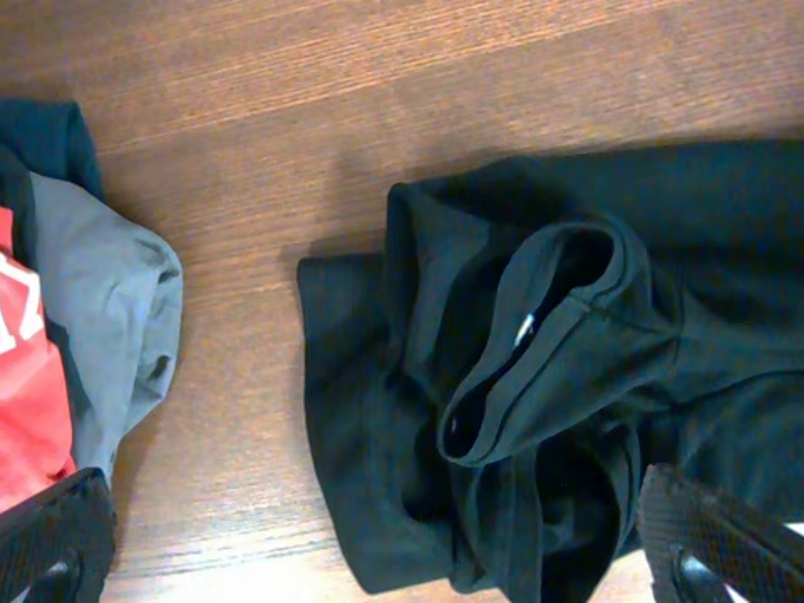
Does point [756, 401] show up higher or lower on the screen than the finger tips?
Higher
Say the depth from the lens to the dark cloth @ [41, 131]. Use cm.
Approximately 29.8cm
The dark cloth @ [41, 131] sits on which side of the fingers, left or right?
Left
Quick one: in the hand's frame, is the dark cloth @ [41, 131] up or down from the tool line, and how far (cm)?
Up by 2.6cm
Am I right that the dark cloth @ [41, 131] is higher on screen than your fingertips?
Yes
